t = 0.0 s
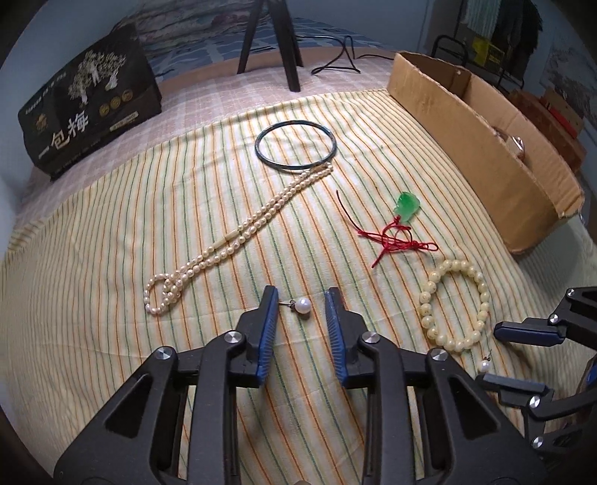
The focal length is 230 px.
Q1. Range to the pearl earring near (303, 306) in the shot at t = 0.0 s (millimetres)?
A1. Around 119 mm.

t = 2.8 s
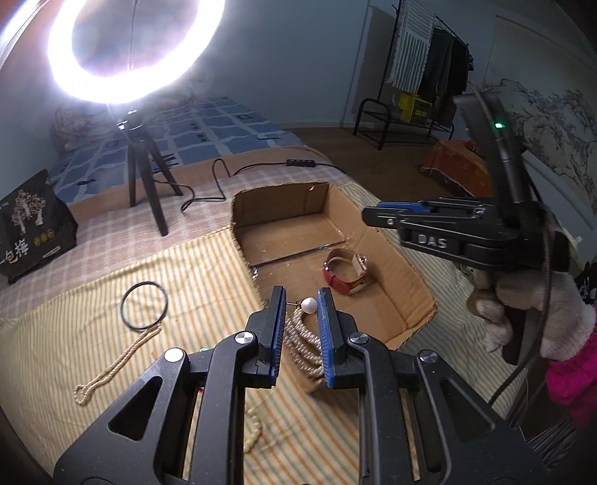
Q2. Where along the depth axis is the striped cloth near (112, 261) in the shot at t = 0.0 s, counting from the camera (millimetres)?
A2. Around 131 mm.

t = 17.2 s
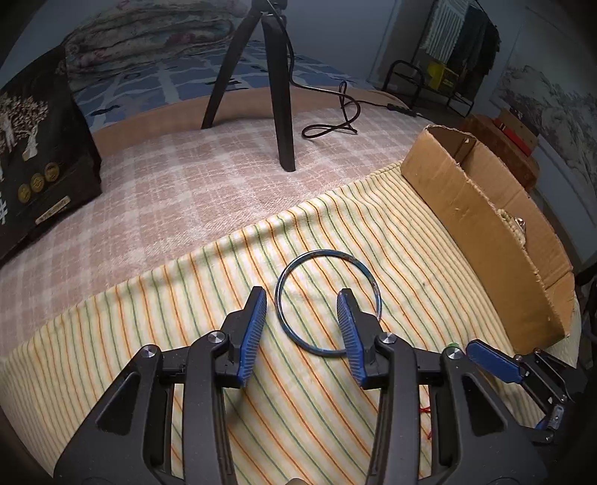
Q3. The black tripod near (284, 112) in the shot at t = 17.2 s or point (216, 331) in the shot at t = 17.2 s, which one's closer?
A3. Point (216, 331) in the shot at t = 17.2 s.

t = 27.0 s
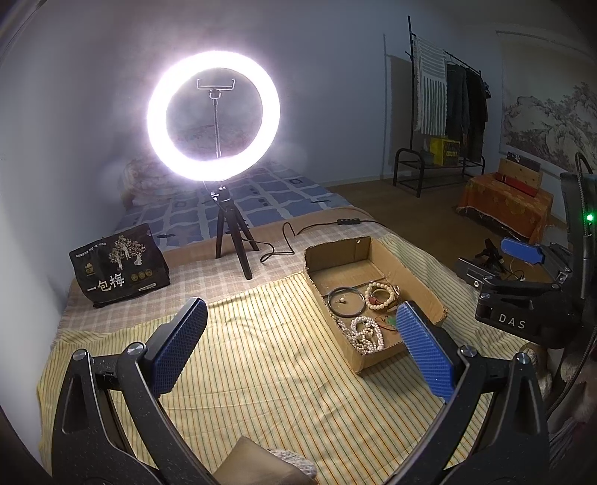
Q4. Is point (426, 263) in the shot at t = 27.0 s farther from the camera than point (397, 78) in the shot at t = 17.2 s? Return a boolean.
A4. False

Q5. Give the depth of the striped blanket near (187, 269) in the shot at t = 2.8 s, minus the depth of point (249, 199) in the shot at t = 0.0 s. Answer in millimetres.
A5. 122 mm.

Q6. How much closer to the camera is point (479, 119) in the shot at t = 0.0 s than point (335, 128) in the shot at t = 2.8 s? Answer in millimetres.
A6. 1838 mm.

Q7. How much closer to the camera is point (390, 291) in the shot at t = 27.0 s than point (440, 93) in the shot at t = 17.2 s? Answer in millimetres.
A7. 1138 mm.

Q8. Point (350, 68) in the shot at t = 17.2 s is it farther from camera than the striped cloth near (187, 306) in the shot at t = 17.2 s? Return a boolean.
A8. True

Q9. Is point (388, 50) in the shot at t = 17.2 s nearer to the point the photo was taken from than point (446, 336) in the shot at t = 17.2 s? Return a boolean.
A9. False

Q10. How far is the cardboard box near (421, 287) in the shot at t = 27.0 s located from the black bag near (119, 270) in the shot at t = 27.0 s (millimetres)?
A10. Around 618 mm.

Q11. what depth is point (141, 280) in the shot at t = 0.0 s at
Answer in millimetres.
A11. Around 125 mm.

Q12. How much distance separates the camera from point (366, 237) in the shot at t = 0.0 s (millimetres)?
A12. Around 141 mm.

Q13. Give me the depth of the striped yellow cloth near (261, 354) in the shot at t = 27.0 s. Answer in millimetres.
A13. Around 322 mm.

